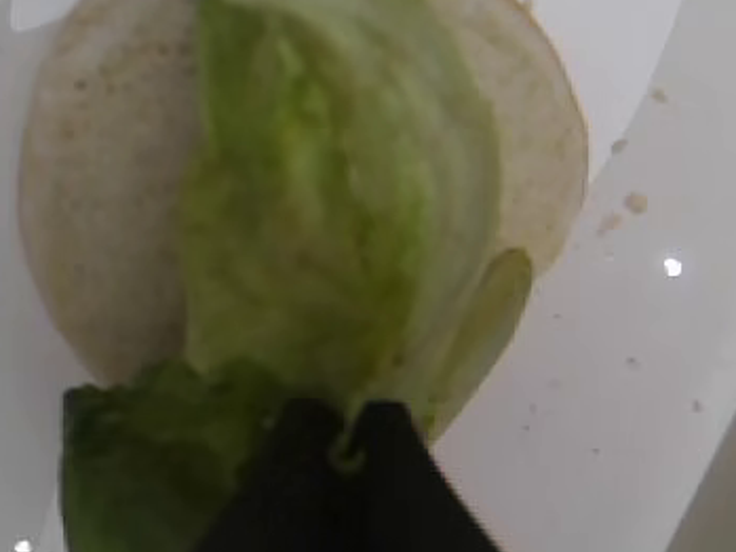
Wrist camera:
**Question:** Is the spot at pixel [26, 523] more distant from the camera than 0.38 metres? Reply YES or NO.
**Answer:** NO

